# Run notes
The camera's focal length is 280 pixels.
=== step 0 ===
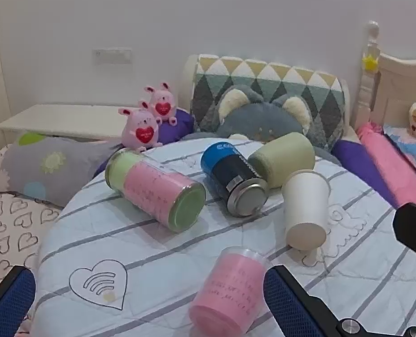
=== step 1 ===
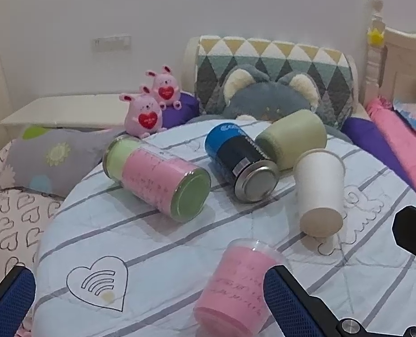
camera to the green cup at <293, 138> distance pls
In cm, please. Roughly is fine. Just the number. 39
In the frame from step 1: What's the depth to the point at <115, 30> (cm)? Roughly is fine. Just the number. 129
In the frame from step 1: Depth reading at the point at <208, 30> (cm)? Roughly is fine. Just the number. 122
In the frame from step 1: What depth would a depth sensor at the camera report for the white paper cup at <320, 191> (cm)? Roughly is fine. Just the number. 30
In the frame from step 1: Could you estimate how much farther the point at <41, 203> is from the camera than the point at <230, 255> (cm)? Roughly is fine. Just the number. 75
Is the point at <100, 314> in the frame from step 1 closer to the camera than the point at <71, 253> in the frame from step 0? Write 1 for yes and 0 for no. 1
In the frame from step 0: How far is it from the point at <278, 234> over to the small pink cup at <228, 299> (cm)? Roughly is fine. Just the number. 17
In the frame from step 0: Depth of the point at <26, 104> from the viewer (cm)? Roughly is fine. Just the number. 166
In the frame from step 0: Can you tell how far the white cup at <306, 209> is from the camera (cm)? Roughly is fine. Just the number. 33
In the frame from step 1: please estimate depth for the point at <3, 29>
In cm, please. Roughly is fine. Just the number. 134
